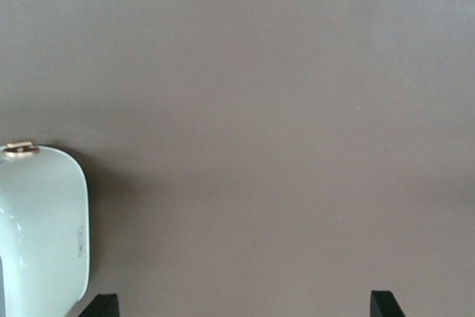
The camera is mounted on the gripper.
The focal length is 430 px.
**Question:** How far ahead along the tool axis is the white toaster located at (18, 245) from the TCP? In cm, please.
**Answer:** about 26.1cm

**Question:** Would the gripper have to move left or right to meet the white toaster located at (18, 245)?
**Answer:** left

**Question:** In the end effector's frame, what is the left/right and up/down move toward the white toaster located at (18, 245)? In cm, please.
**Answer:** left: 25.2cm, down: 6.9cm

